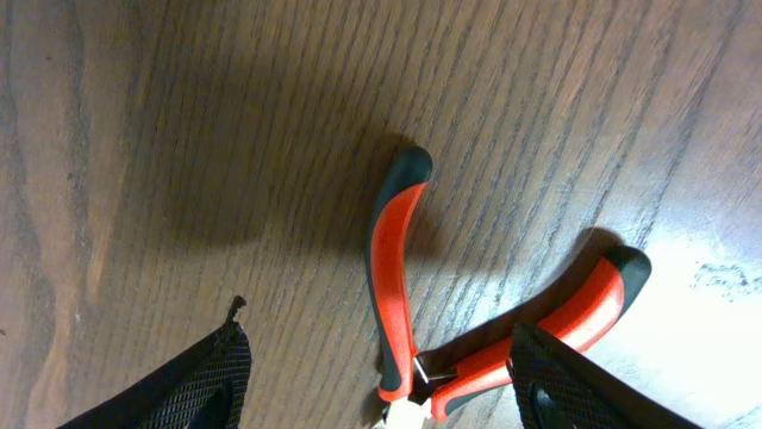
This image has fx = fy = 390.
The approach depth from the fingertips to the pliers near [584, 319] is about 2 centimetres.
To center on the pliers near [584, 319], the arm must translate right.
